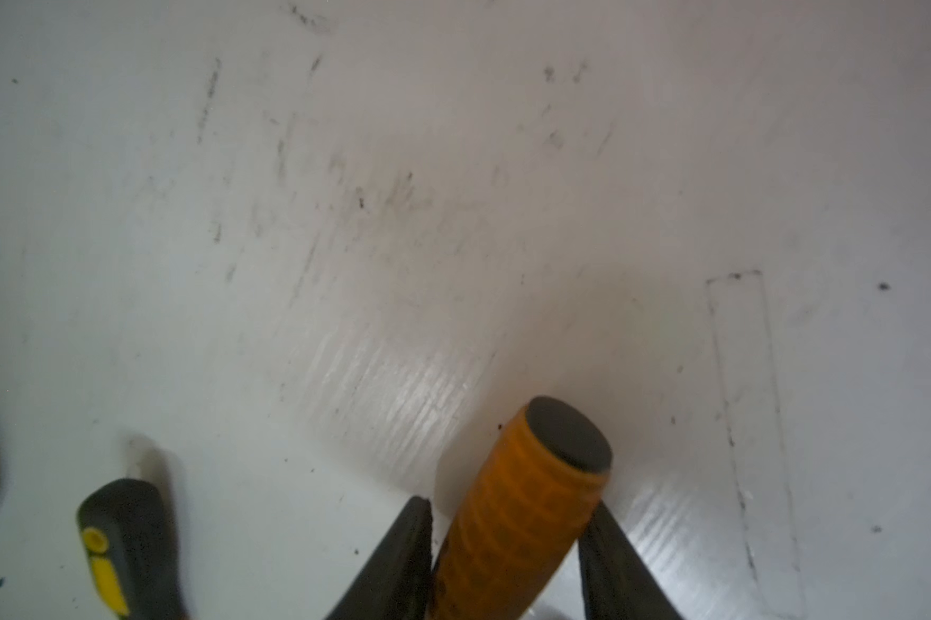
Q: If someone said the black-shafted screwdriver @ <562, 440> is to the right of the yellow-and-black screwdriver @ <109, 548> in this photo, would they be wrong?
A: No.
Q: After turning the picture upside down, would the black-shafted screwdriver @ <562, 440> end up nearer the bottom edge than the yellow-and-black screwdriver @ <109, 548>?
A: Yes.
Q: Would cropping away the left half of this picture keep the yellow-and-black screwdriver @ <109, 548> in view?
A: No.
